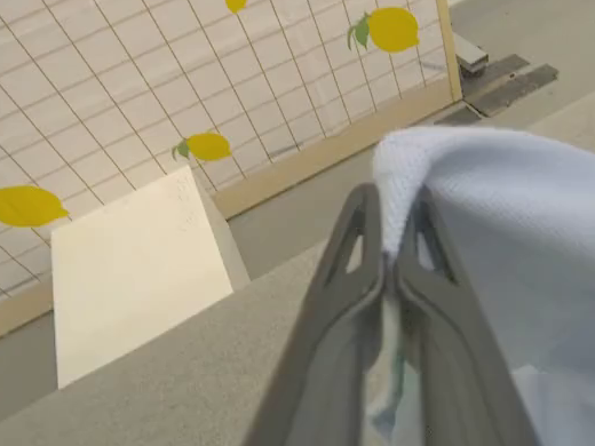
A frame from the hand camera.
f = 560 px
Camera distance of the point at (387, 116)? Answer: It's 0.946 metres away.
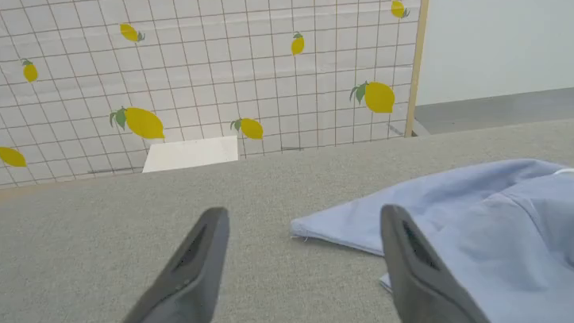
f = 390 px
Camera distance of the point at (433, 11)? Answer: It's 1.103 metres away.
